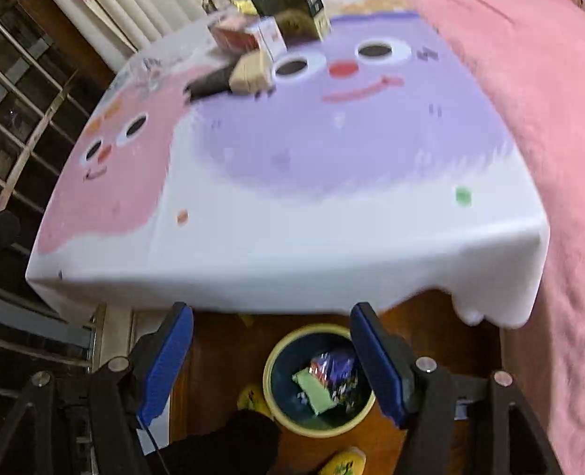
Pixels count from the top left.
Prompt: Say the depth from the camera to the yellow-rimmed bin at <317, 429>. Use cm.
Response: Approximately 49.1 cm.

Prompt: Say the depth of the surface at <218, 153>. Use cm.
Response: Approximately 26.4 cm.

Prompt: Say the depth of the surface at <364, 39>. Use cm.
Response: Approximately 28.0 cm.

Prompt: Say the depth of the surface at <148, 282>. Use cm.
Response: Approximately 23.6 cm.

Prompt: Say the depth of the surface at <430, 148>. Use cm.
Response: Approximately 19.6 cm.

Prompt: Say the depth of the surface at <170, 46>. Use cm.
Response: Approximately 49.2 cm.

